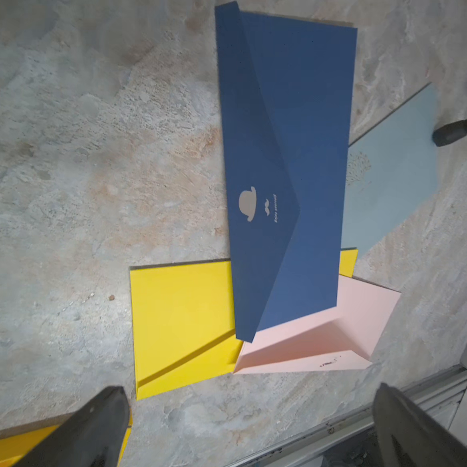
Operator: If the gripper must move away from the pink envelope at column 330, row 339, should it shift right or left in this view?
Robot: left
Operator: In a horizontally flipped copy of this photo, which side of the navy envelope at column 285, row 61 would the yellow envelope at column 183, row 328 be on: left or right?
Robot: right
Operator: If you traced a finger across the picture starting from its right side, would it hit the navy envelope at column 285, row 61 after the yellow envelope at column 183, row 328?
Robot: no
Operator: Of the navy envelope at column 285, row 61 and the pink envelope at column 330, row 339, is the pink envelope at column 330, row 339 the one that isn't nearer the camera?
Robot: yes
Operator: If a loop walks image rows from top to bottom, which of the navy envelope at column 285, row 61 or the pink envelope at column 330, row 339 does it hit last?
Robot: the pink envelope
